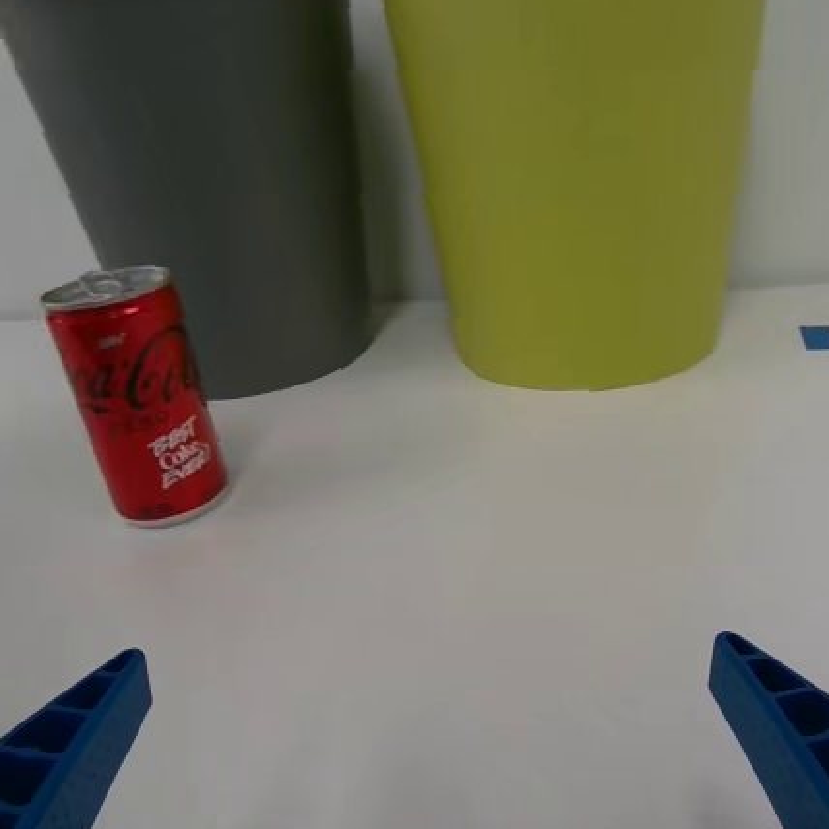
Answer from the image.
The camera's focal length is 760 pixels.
What gripper opening do I need for the small red can? Use inches. Use a full sentence.
Answer:
A gripper closing on the small red can needs an opening of about 1.9 in.
Can u tell how long the small red can is
Use inches. Use a full sentence.
Answer:
Lengthwise, the small red can comes in at around 4.4 in.
Would you say the light green bin at 578,119 or the gray bin at 206,167 is farther from the camera? Use a full sentence.
Answer:
In this photo, of the light green bin at 578,119 and the gray bin at 206,167, the more distant one is the gray bin.
